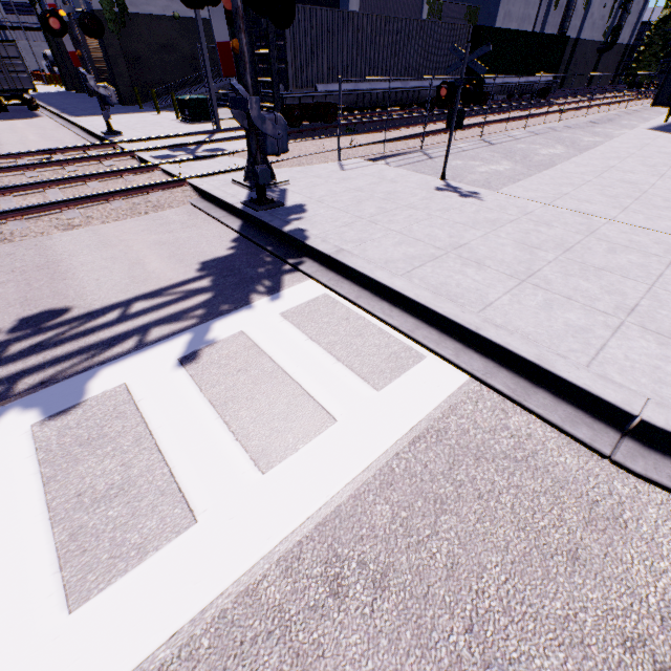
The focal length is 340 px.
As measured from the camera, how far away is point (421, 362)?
3.88 meters

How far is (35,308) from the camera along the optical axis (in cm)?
468

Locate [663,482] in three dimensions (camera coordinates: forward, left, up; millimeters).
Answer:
(2711, -2647, -1190)

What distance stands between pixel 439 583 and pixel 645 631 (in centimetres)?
122

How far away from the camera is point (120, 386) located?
3572 mm

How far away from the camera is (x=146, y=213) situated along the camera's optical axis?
7609 millimetres

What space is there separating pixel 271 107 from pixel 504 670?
959cm

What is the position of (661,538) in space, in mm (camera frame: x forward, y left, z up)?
(2451, -2378, -1482)

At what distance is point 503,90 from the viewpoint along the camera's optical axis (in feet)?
75.4

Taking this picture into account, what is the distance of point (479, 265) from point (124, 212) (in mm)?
7561

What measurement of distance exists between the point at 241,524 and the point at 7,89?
3026 cm

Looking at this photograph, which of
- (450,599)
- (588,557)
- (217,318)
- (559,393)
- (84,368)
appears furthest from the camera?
(217,318)

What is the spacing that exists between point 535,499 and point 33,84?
31.6m

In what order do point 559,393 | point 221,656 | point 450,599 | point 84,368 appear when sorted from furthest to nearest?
point 84,368, point 559,393, point 450,599, point 221,656

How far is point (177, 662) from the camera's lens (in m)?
1.93

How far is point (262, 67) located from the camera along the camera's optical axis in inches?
568

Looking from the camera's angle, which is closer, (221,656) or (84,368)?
(221,656)

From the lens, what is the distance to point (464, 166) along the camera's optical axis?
36.9 feet

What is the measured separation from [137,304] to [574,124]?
25411 millimetres

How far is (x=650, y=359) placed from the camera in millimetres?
3557

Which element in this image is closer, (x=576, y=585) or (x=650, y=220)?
(x=576, y=585)

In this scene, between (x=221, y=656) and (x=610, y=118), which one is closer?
(x=221, y=656)

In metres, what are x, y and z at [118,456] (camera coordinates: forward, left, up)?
(2.94, 1.89, -1.06)
